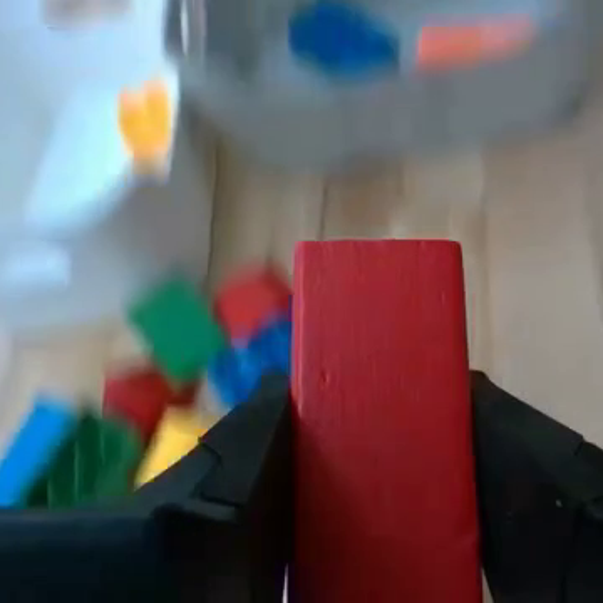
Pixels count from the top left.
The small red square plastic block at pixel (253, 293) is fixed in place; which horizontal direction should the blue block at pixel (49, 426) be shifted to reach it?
Right
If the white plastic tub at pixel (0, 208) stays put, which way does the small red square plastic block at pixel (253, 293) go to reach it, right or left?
Left
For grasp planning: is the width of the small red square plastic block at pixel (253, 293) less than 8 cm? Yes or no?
Yes
